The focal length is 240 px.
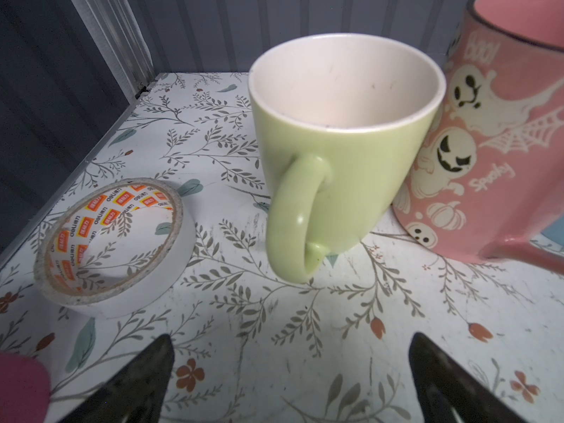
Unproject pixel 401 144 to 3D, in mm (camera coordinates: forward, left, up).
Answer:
(84, -43, 23)

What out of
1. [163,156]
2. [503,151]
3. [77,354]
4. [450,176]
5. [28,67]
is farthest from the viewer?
[28,67]

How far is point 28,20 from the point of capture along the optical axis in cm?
26.1

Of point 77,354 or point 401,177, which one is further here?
point 77,354

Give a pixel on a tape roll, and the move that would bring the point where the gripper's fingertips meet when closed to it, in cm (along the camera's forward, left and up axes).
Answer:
(113, 245), offset (8.9, 12.9, 2.7)

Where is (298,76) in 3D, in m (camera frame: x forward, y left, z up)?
(0.125, -0.009, 0.066)

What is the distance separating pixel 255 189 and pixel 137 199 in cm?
9.4

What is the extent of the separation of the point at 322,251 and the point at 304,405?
7.3 centimetres

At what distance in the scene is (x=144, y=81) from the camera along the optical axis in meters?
0.392

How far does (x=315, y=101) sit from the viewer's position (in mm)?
136

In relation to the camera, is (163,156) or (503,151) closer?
(503,151)

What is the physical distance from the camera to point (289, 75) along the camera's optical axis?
12.2 centimetres

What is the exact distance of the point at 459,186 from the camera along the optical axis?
0.117m

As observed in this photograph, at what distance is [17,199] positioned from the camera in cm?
25.6

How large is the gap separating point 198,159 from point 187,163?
0.011 meters

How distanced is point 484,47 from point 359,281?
4.85 inches

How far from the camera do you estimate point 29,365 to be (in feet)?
0.426

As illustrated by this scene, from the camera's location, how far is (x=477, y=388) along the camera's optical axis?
0.064 m
